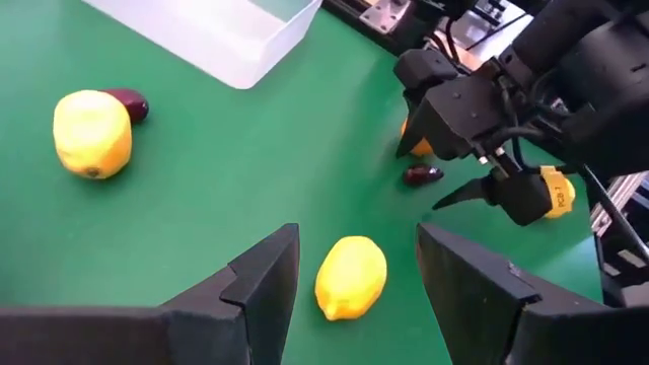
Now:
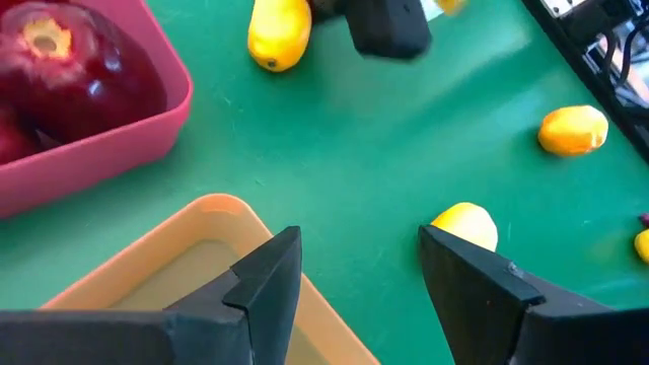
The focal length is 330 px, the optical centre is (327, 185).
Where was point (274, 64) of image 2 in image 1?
[96, 172]
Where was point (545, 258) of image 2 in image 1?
hidden
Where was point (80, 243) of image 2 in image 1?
out of view
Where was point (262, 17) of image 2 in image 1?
[60, 135]
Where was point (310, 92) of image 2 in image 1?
[153, 187]
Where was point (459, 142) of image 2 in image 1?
[332, 175]
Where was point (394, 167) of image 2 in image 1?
[270, 228]
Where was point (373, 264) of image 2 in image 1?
hidden
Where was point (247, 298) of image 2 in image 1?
on the gripper
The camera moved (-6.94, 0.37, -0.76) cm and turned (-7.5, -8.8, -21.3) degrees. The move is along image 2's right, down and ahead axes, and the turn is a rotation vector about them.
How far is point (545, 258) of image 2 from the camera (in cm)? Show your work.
Match in image 1: hidden, so can't triangulate
Depth by eye ≈ 33.2 cm
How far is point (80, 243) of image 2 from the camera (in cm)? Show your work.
Match in image 1: out of view, so can't triangulate
Depth by eye ≈ 18.8 cm
